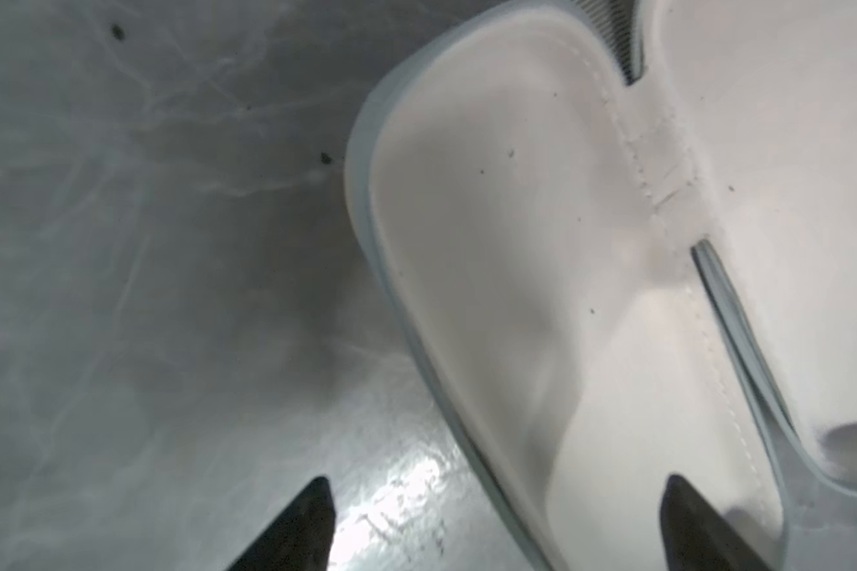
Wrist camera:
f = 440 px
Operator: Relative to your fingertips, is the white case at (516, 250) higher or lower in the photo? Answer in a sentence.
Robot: In the photo, the white case at (516, 250) appears higher than the fingertips.
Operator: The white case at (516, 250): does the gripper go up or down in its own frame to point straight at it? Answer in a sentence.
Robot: In gripper coordinates, pointing straight at the white case at (516, 250) requires the gripper to move up.
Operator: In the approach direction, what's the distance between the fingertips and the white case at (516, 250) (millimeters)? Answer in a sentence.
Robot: Along the tool axis, the white case at (516, 250) sits beyond the tool tip by 44 millimeters.
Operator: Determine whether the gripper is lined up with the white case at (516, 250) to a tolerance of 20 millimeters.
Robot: no
